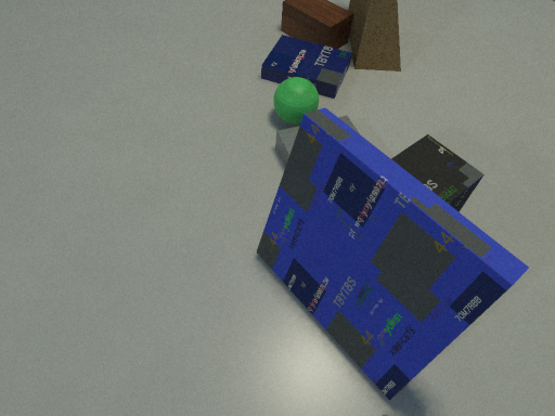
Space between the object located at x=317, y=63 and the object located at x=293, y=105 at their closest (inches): 1.2
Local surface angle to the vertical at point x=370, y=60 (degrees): 0
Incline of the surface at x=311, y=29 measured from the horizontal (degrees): 90
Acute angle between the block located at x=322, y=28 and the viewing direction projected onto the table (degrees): 51
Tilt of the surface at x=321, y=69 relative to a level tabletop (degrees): 0
